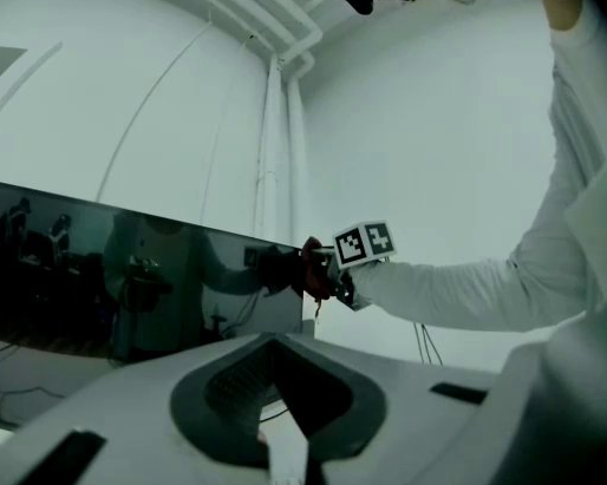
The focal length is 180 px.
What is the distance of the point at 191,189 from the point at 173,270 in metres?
0.392

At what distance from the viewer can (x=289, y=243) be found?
80.4 centimetres

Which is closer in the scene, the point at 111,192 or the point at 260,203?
the point at 111,192

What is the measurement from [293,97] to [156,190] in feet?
3.797

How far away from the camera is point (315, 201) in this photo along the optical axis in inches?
42.16

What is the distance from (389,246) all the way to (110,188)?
64.7 cm

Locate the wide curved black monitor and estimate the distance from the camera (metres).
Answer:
[135,288], 0.167 metres

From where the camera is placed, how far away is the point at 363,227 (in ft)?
0.910

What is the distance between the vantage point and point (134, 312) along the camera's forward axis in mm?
160

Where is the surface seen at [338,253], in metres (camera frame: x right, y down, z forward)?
(0.061, 0.018, 0.311)

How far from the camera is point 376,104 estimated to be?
0.966 metres

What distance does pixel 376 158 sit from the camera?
902 mm

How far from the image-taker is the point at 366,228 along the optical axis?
278 millimetres

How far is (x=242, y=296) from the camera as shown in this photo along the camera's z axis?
29.2cm

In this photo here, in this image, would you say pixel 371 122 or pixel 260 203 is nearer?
pixel 260 203

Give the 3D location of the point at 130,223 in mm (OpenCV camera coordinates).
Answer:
(-227, -27, 171)

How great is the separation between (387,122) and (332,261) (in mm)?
1013

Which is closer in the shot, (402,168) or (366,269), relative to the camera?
(366,269)
